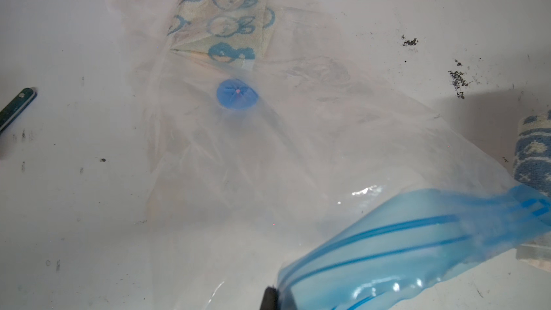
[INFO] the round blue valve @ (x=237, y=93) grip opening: 0.05 m
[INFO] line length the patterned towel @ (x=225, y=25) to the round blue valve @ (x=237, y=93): 0.11 m
